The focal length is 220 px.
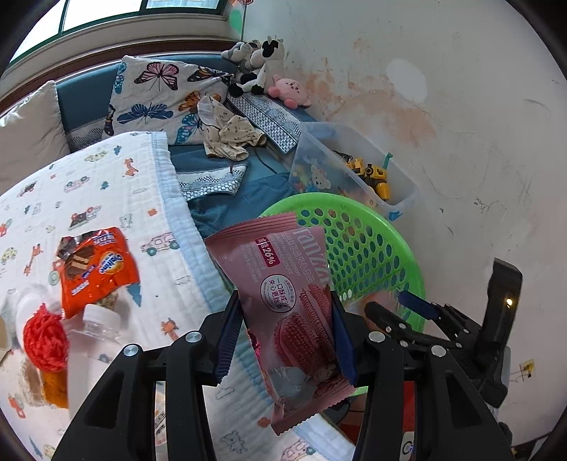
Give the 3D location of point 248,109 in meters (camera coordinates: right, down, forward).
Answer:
(-0.170, -0.647, 0.927)

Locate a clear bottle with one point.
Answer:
[97, 334]

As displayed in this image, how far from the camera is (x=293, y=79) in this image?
2.948ft

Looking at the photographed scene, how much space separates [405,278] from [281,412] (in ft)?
0.94

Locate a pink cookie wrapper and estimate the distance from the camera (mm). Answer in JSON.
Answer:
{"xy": [280, 270], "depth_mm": 110}

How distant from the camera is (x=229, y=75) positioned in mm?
874

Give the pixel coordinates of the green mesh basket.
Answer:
(372, 248)

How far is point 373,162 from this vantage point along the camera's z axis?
799mm

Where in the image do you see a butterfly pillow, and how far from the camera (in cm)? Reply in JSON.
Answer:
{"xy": [160, 96], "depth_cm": 68.8}

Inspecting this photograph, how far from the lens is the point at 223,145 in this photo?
0.83 m

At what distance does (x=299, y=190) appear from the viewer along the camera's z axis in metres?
0.82

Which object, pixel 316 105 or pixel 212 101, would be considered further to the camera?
pixel 316 105

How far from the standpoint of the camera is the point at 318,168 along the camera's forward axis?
0.70 meters

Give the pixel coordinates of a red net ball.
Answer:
(44,337)

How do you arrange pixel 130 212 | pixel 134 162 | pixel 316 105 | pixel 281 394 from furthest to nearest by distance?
pixel 316 105 > pixel 134 162 > pixel 130 212 > pixel 281 394

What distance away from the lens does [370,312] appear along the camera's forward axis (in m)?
0.20

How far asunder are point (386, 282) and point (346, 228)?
11.7 centimetres

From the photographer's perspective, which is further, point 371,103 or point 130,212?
point 371,103

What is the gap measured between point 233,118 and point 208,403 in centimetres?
99.5

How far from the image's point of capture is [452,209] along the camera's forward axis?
626mm

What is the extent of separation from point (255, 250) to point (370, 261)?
0.980 feet

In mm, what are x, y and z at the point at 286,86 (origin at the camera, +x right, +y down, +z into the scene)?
(19, -730, 845)

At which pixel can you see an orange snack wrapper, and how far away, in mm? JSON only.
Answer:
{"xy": [96, 270], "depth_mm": 168}
